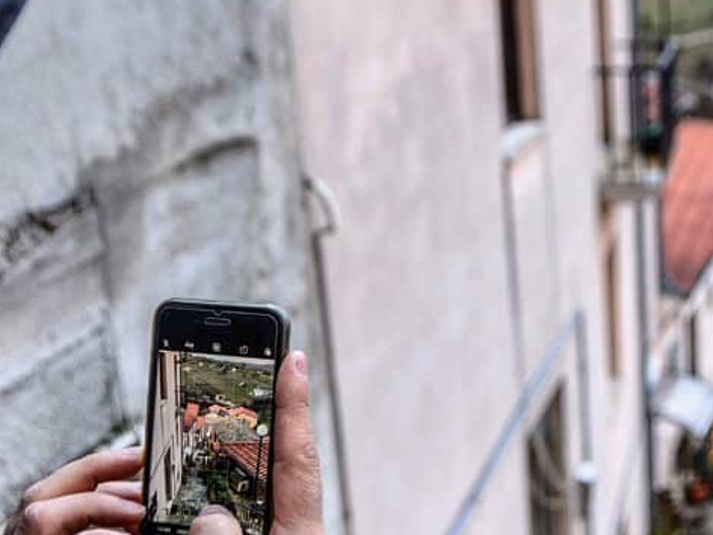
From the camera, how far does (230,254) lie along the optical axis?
3.04 m

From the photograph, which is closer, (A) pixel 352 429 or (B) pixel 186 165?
(B) pixel 186 165

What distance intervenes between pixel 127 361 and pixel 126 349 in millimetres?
27

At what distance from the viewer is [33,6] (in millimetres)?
2187

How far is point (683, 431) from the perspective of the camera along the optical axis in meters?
16.0

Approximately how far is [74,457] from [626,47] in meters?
8.85

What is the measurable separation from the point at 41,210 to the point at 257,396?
1.00 m

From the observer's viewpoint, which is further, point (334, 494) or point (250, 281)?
point (334, 494)

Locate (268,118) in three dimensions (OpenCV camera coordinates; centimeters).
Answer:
(-26, -44, 329)

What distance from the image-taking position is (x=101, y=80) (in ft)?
7.95

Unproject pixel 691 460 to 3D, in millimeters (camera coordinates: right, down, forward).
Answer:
(4971, 2859, 16298)

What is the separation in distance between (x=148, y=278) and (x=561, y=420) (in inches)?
245

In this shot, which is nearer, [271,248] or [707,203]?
[271,248]

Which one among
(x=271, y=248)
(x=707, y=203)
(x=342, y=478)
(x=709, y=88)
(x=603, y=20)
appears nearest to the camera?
(x=271, y=248)

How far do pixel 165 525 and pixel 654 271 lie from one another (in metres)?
12.1

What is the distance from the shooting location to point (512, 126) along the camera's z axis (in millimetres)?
7084

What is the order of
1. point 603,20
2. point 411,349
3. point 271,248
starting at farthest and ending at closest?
point 603,20 > point 411,349 > point 271,248

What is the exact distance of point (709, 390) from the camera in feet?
48.4

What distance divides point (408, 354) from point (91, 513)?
11.2ft

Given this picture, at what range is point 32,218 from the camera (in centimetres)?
217

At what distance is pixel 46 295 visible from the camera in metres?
2.19

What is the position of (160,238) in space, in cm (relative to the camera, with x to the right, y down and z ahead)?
(-46, -7, 265)

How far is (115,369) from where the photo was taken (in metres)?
2.41
